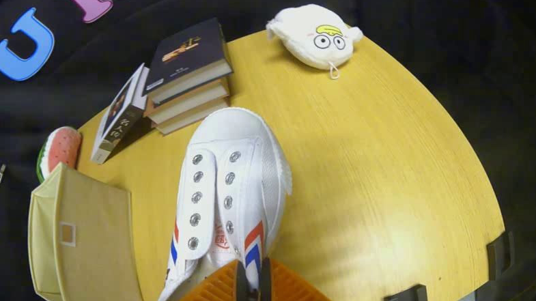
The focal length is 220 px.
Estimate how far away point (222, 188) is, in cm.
15.1
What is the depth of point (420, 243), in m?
0.23
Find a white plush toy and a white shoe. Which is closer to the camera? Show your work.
White plush toy: pixel (319, 38), depth ≈ 32.0 cm
White shoe: pixel (237, 181), depth ≈ 14.8 cm
Depths: 14.8 < 32.0
Closer to the camera: white shoe
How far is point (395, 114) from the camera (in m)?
0.32
